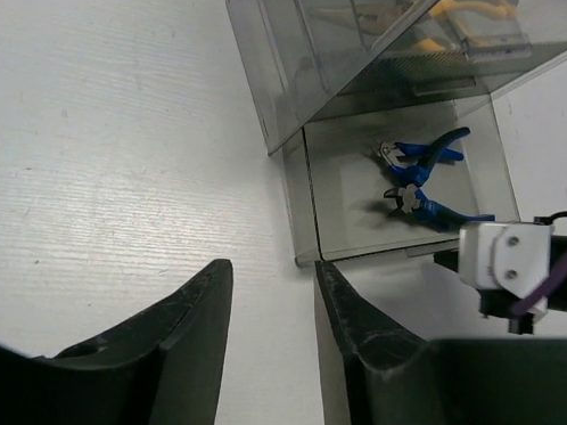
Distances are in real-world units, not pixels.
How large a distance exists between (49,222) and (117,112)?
104 millimetres

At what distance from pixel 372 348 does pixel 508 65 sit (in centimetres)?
37.7

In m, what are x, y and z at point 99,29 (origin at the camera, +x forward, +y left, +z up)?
(0.376, 0.154, 0.153)

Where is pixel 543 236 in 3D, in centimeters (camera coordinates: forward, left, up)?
(26.1, -15.4, -1.4)

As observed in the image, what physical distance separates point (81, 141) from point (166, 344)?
12.32 inches

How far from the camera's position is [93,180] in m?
0.346

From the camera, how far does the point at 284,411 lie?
36.2cm

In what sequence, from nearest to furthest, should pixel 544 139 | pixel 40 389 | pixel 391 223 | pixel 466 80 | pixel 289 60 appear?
pixel 40 389, pixel 289 60, pixel 466 80, pixel 391 223, pixel 544 139

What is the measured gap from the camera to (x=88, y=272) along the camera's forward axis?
329 mm

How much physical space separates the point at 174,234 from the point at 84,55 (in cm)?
16.4

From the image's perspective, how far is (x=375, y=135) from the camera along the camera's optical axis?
0.466 m

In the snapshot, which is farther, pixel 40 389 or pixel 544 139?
pixel 544 139

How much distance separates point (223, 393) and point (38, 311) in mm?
149

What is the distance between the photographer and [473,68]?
354mm

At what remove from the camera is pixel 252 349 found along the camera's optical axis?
36.4 cm

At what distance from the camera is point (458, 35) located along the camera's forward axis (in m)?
0.332

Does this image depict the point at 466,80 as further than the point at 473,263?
Yes

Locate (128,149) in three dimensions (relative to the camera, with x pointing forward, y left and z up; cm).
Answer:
(36.2, 12.5, 5.0)

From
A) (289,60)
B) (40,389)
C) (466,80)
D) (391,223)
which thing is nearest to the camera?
(40,389)

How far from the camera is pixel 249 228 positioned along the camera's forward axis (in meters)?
0.388

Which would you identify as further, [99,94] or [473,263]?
[99,94]

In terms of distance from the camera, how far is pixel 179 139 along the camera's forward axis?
1.251 feet

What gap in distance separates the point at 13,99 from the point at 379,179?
1.076ft
